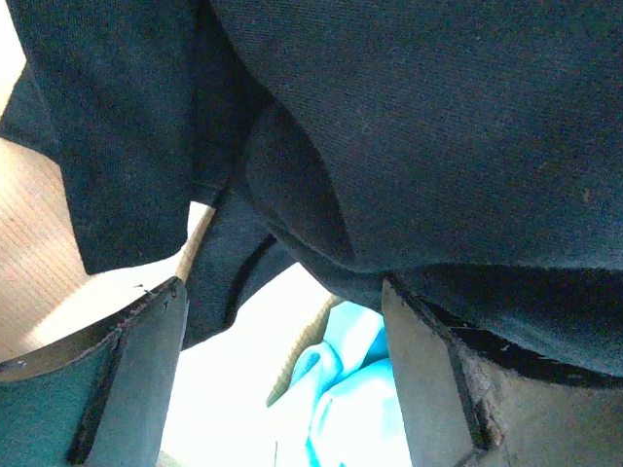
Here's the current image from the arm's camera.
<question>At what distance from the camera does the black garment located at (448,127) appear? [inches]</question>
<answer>The depth is 3.1 in.</answer>
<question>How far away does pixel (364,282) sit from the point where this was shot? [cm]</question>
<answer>Estimated at 15.5 cm.</answer>
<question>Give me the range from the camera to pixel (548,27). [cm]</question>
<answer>Roughly 7.0 cm.</answer>
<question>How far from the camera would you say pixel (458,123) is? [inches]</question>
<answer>I'd say 3.0 in.</answer>
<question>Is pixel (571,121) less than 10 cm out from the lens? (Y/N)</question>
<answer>Y</answer>
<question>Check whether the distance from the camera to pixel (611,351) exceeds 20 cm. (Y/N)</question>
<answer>N</answer>
